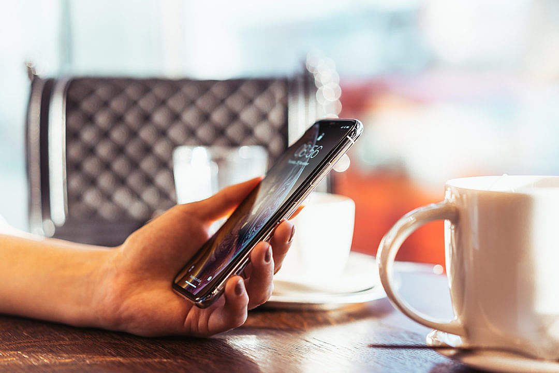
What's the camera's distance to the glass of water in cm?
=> 76.7 centimetres
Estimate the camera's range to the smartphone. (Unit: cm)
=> 47.1 centimetres
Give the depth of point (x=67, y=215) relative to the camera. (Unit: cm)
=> 102.2 centimetres
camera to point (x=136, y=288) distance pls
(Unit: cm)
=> 49.4 centimetres
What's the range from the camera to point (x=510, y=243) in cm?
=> 41.3 centimetres
